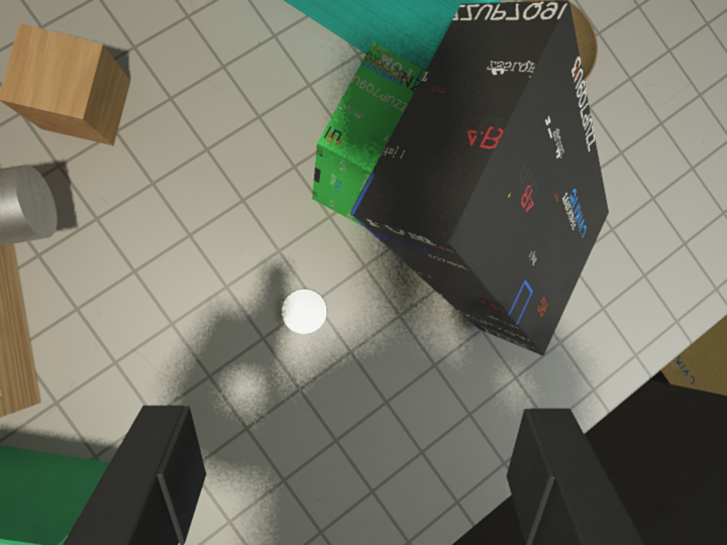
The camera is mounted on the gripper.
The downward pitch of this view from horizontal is 82°.
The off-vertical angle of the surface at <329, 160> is 0°.
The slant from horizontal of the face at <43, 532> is 90°.
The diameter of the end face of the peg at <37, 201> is 1.2 inches.
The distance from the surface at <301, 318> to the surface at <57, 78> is 5.9 inches.
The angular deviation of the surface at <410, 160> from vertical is 49°.
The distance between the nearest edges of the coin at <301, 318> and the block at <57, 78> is 4.5 inches.
